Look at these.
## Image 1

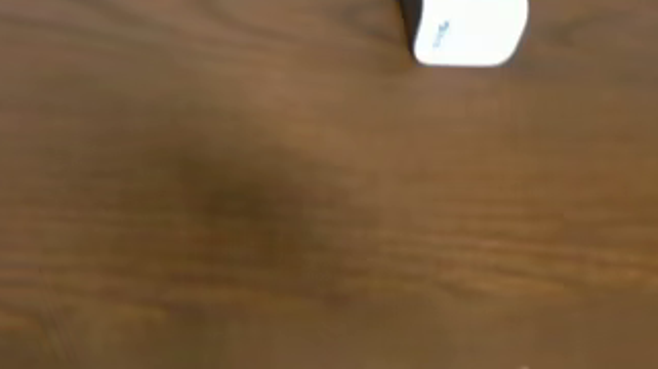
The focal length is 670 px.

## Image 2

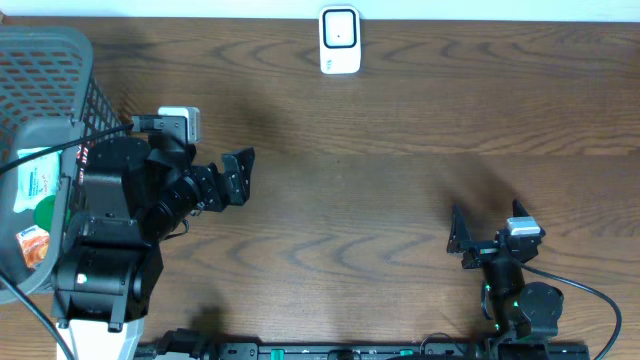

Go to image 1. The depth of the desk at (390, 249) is 45 cm.
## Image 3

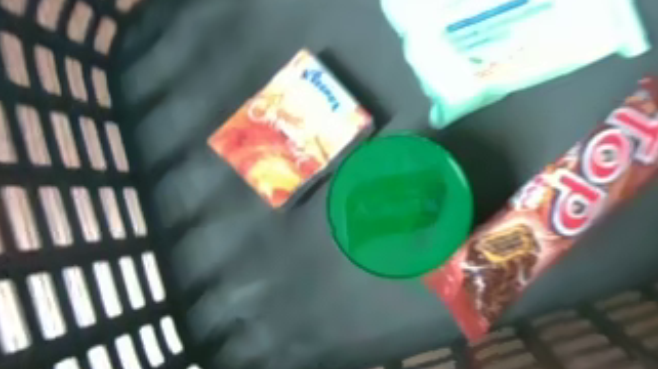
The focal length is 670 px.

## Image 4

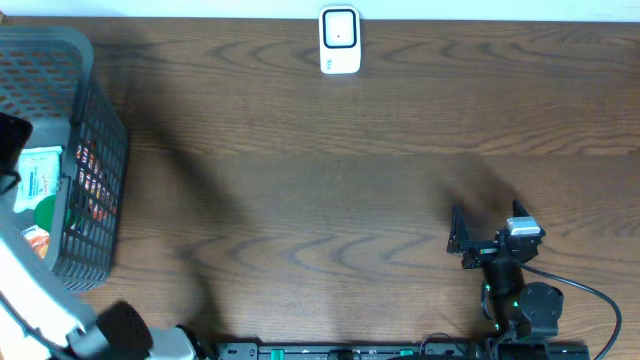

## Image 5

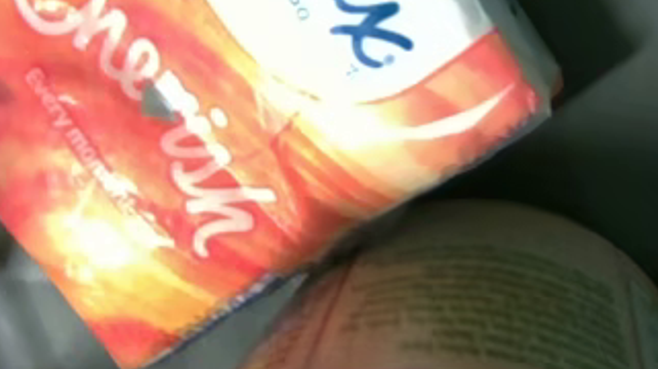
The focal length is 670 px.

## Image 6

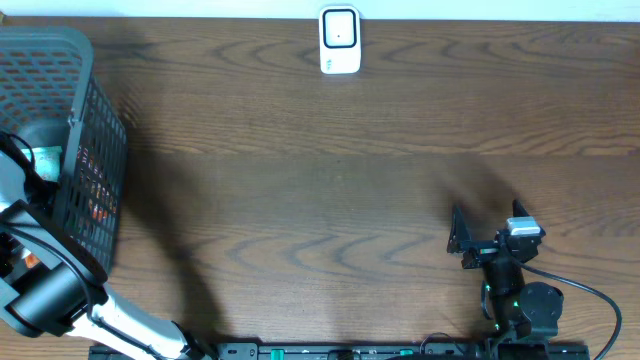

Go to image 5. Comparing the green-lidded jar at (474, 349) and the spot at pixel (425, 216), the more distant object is the spot at pixel (425, 216).
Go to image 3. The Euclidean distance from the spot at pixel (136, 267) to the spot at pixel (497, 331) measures 19 cm.
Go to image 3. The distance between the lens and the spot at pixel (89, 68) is 36 cm.
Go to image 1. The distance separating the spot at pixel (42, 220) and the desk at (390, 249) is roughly 21 cm.
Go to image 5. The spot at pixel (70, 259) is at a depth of 9 cm.
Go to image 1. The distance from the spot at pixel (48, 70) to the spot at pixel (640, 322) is 45 cm.
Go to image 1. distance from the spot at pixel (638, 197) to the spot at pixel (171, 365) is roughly 37 cm
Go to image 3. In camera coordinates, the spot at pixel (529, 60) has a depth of 36 cm.
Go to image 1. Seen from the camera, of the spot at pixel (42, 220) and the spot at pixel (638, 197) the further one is the spot at pixel (638, 197).
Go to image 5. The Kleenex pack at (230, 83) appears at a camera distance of 8 cm.
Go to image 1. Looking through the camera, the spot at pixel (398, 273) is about 45 cm away.
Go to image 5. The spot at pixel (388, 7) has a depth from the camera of 7 cm.
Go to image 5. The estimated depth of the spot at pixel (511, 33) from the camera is 7 cm.
